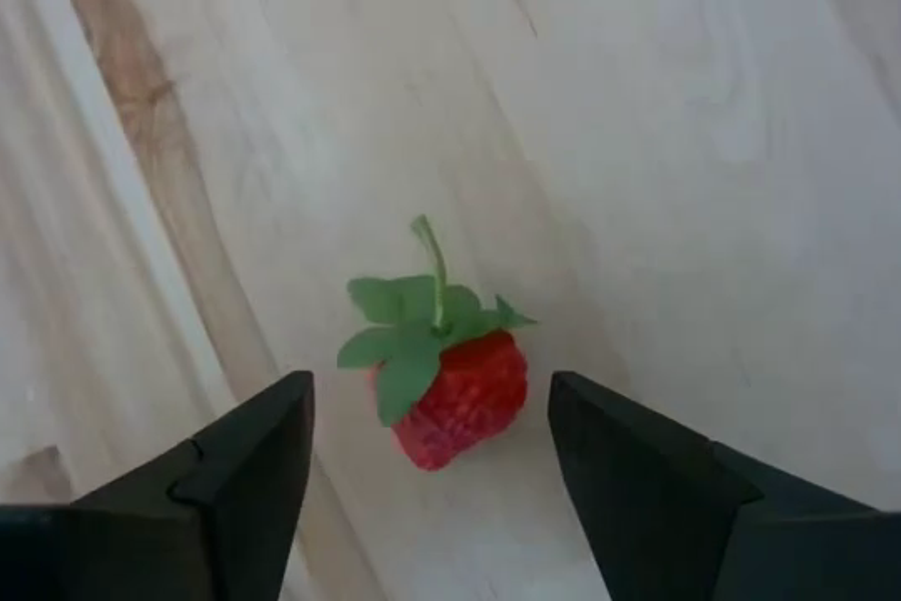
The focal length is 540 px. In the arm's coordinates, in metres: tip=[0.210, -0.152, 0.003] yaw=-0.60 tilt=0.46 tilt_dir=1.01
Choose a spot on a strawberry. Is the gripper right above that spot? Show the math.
Strawberry: at (453, 393)
Spot straight below the gripper: (444, 399)
Gap right in the picture ≈ 0.002 m
Gap up in the picture ≈ 0.001 m
Picture right, in the arm's axes = (cos(yaw), sin(yaw)) = (cos(-0.60), sin(-0.60)) = (0.825, -0.565)
Picture up, in the arm's axes = (-sin(yaw), cos(yaw)) = (0.565, 0.825)
Move = gap right × picture right + gap up × picture up = 0.002 × (0.825, -0.565) + 0.001 × (0.565, 0.825) = (0.002, 0.000) m
Target = tip + move = (0.210, -0.152) + (0.002, 0.000) = (0.212, -0.152) m
Length of the move = √(0.002² + 0.000²) = 0.002 m
Lined up (within 0.02 m)? 0.002 < 0.02, so yes
